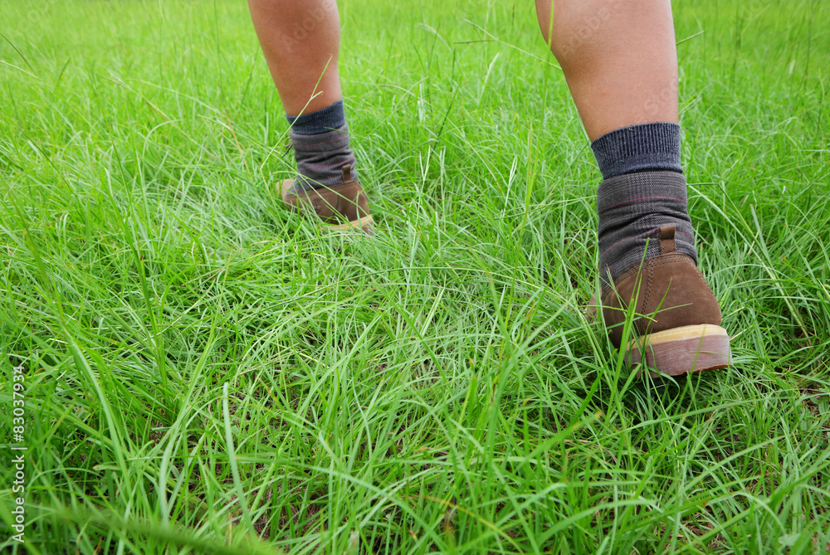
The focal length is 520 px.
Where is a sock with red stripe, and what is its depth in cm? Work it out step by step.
Position in the image: (641, 196)
Opposite edges: (609, 284), (647, 124)
Size in pixels = sqrt((647 - 609)^2 + (284 - 124)^2) = 164 px
Physical size ≈ 14.0 cm
Distance from the camera = focal length * physical size / size in pixels = 520 * 14.0 / 164 = 44.4 cm
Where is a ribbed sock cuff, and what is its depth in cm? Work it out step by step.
Position in the image: (638, 149)
Opposite edges: (593, 155), (679, 143)
Size in pixels = sqrt((679 - 593)^2 + (155 - 143)^2) = 87 px
Physical size ≈ 7.4 cm
Distance from the camera = focal length * physical size / size in pixels = 520 * 7.4 / 87 = 44.2 cm
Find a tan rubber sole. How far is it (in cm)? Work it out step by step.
Position in the image: (681, 350)
Opposite edges: (625, 356), (729, 346)
Size in pixels = sqrt((729 - 625)^2 + (356 - 346)^2) = 104 px
Physical size ≈ 8.2 cm
Distance from the camera = focal length * physical size / size in pixels = 520 * 8.2 / 104 = 41.0 cm
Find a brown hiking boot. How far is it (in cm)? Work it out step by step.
Position in the image: (666, 314)
Opposite edges: (635, 265), (703, 370)
Size in pixels = sqrt((703 - 635)^2 + (370 - 265)^2) = 125 px
Physical size ≈ 10.1 cm
Distance from the camera = focal length * physical size / size in pixels = 520 * 10.1 / 125 = 42.0 cm
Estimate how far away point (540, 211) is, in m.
0.609
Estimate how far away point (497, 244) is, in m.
0.544
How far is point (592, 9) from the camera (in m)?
0.436
